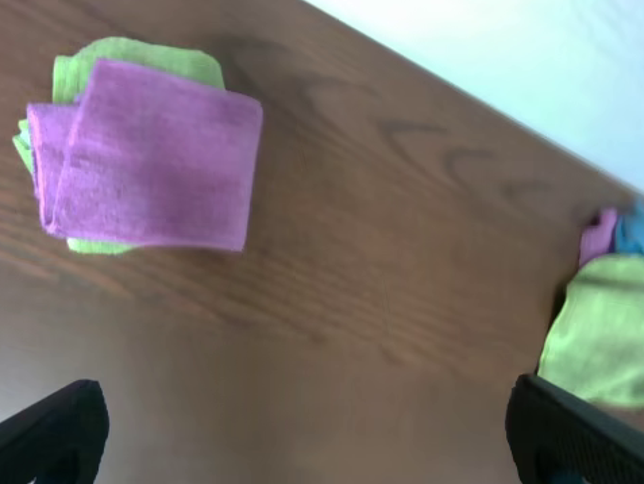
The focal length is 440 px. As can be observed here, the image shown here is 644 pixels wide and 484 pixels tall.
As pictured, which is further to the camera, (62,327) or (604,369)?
(604,369)

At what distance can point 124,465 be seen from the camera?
0.326 meters

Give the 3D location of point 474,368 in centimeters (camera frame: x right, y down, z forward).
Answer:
(17.3, 14.4, 50.9)

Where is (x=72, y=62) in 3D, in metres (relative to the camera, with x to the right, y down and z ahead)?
(-0.195, -0.140, 0.330)

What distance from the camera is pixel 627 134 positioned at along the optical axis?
63.7cm

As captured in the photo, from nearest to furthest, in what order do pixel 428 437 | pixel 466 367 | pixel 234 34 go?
pixel 234 34 → pixel 428 437 → pixel 466 367

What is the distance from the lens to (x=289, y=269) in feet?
1.371

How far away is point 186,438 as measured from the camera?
35.1 cm

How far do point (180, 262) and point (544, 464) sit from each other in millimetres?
330

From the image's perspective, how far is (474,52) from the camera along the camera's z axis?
1.765 ft

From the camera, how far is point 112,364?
0.333m

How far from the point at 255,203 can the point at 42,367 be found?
21.8 centimetres

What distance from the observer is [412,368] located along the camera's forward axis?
46.8cm

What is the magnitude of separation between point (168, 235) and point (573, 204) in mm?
575

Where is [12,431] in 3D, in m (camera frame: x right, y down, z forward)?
(-0.049, 0.030, 0.066)

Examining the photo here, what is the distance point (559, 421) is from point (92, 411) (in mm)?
90

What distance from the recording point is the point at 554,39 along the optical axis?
0.514m

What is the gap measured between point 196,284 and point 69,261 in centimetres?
10.1

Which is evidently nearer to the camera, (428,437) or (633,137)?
(428,437)

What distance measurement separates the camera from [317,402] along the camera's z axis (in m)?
0.411

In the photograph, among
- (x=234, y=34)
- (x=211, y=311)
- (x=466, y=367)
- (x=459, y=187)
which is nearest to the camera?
(x=211, y=311)

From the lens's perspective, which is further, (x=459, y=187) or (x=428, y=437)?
(x=459, y=187)

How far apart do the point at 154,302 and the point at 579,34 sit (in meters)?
0.533
